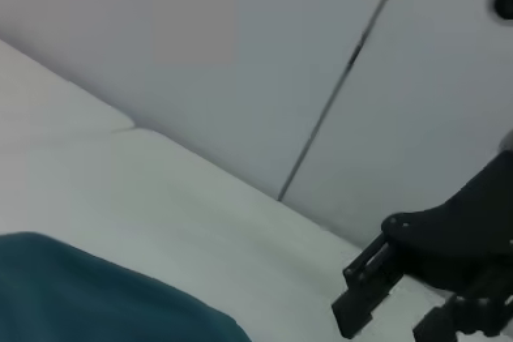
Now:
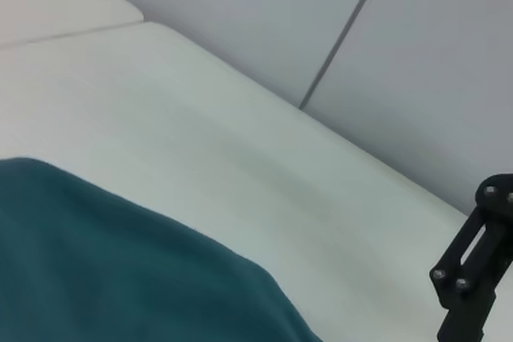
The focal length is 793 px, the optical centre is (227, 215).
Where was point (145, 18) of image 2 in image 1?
[136, 125]
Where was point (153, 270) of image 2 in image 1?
[135, 319]
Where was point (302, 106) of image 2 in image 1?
[280, 198]
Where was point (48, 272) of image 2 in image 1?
[46, 320]
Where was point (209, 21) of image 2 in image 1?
[194, 125]
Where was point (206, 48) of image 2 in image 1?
[192, 149]
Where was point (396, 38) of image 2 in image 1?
[360, 135]
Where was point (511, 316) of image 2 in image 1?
out of view
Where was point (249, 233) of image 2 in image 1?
[228, 304]
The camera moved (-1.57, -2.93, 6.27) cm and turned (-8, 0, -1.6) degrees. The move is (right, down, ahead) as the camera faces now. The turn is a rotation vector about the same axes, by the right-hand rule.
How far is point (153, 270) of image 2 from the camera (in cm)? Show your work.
In image 1: (135, 319)
Lens distortion: small
With the camera's turn undone = (135, 319) rotated by (8, 0, 1.6) degrees = (134, 205)
Parallax in y = 205 - 270 = -65 px
Pixels from centre = 205 - 215 = -10 px
Depth = (focal length * move down - pixels from centre * move ahead) / parallax = (793 * (-2.93) - (-10) * 6.27) / (-65) = (-2323.49 - (-62.7)) / (-65) = -2260.79 / (-65) = 34.8 cm
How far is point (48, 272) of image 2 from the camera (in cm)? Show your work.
In image 1: (46, 320)
Lens distortion: small
With the camera's turn undone = (46, 320) rotated by (8, 0, 1.6) degrees = (46, 204)
Parallax in y = 204 - 272 = -68 px
Pixels from centre = 204 - 215 = -11 px
Depth = (focal length * move down - pixels from centre * move ahead) / parallax = (793 * (-2.93) - (-11) * 6.27) / (-68) = (-2323.49 - (-68.97)) / (-68) = -2254.52 / (-68) = 33.2 cm
